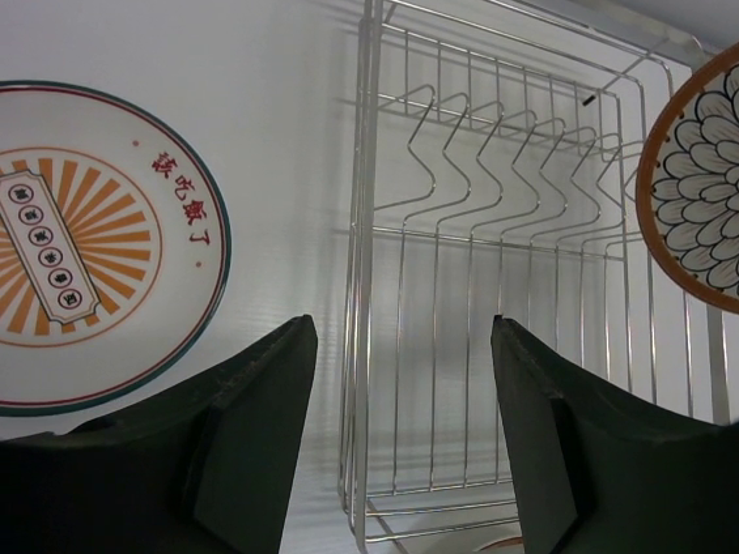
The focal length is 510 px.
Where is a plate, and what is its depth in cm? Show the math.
Location: (114, 228)
Opposite edges: (115, 97), (115, 396)
Size in the image = 396 - 97 = 299 px
True size: about 19.4 cm
Depth = focal length * true size / size in the image = 510 * 19.4 / 299 = 33.1 cm
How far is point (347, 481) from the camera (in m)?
0.368
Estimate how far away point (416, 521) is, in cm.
39.0
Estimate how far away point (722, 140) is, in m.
0.387
